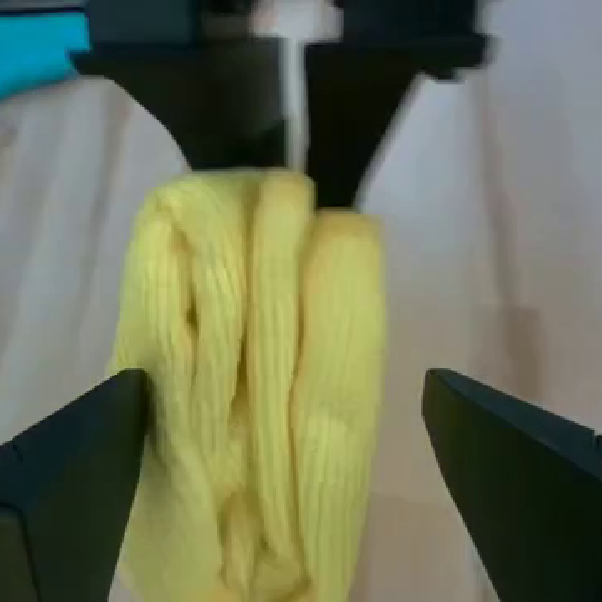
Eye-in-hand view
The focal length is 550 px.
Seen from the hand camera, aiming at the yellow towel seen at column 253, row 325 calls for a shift up.
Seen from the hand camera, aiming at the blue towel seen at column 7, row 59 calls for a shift up.
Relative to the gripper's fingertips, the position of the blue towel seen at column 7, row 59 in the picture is higher.
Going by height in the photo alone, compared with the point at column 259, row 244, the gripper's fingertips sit lower.
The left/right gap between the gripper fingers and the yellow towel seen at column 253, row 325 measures 1.0 centimeters to the left.
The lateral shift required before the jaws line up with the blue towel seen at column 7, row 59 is 17.3 centimeters to the left.
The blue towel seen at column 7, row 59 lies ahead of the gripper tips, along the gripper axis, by 30.2 centimeters.
